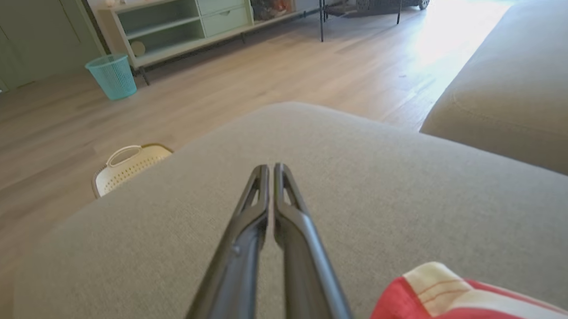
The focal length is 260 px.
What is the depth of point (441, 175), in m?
0.274
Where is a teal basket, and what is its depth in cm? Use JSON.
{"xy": [109, 66], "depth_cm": 161.2}
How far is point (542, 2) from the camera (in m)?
0.856
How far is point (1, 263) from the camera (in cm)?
78.3
